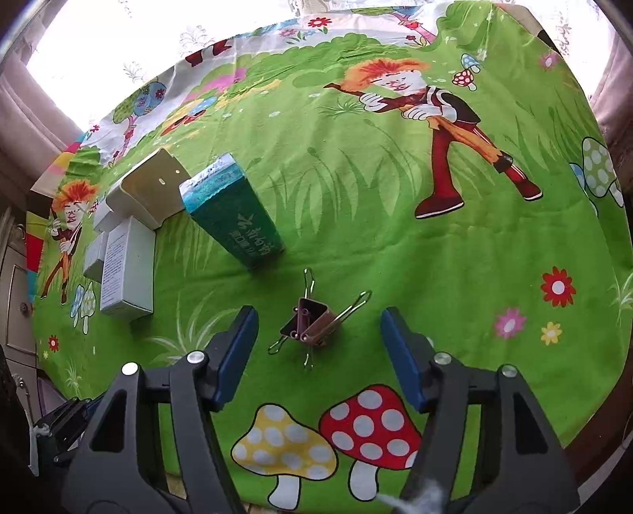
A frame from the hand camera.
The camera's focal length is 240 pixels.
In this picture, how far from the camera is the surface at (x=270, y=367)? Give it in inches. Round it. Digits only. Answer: 5
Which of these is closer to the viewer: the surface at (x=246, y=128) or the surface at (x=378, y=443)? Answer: surface at (x=378, y=443)
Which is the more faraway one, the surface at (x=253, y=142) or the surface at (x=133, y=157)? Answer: surface at (x=133, y=157)
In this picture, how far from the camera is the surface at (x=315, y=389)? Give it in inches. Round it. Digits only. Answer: 5
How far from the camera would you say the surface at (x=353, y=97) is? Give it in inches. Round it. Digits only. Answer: 9
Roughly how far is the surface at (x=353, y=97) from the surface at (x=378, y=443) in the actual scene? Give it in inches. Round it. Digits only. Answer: 12
